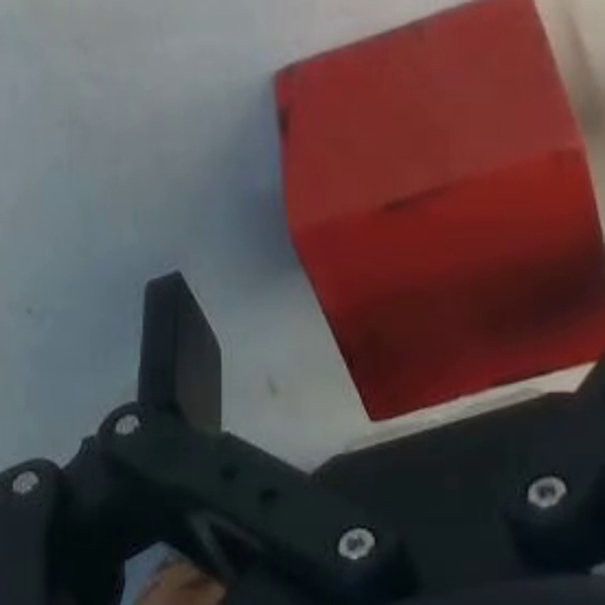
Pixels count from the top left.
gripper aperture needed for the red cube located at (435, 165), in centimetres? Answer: 4.7 centimetres.
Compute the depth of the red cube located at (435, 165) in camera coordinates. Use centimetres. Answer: 21.5 centimetres.
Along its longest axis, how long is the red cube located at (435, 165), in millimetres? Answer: 67 millimetres.
